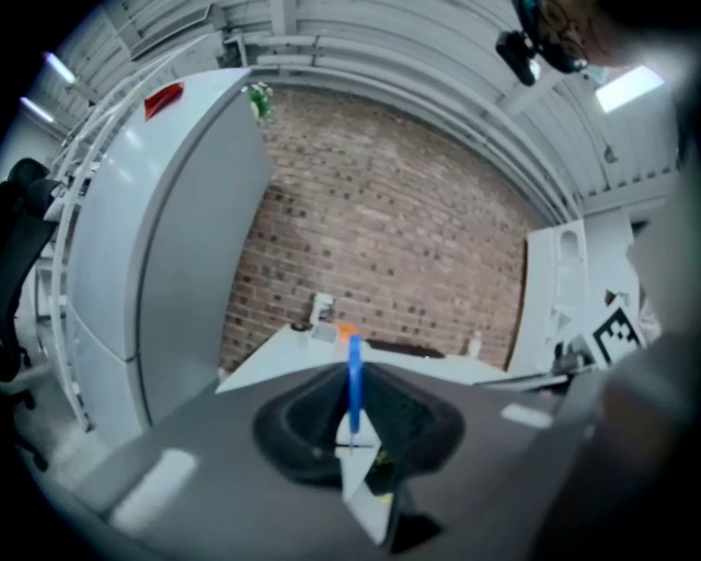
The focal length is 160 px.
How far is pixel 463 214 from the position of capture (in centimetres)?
99.8

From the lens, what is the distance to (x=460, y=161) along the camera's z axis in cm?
103.0

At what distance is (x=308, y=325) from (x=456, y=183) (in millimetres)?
1391

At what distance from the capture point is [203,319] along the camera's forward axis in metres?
0.500

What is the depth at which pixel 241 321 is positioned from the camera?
751mm

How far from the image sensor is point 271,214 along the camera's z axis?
793 mm

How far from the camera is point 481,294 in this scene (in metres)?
1.001

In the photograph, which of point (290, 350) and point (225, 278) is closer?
point (290, 350)

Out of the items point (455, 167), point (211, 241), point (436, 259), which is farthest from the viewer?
point (455, 167)

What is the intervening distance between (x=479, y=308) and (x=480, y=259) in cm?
35.4

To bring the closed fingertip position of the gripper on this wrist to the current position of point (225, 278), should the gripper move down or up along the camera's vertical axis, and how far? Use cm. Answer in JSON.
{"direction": "up", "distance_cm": 5.7}

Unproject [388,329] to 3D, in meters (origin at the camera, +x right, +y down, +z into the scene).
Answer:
(0.206, 0.273, 0.874)

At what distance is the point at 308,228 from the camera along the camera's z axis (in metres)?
0.823

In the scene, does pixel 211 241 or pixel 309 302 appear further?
pixel 309 302

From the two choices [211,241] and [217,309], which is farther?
[217,309]

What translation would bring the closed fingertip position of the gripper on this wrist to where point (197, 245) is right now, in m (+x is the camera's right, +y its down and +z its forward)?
(-0.486, -0.159, 0.291)

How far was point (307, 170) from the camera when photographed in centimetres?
83.2

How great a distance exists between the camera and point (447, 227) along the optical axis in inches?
37.99

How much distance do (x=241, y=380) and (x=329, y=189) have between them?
924 mm

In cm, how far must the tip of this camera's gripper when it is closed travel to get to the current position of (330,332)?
53.7

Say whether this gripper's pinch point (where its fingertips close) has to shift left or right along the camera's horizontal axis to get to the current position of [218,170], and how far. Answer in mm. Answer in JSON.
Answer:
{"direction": "left", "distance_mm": 415}

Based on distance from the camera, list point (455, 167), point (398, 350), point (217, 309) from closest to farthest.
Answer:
point (217, 309) < point (398, 350) < point (455, 167)

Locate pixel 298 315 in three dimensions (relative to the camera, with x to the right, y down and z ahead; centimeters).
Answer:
(-26.4, 17.8, 80.1)

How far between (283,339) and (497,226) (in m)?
1.685

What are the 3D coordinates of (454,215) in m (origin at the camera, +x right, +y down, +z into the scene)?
(0.704, -0.441, 0.980)

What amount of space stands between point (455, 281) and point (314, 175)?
1.068 metres

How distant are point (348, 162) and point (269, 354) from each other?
1.049 meters
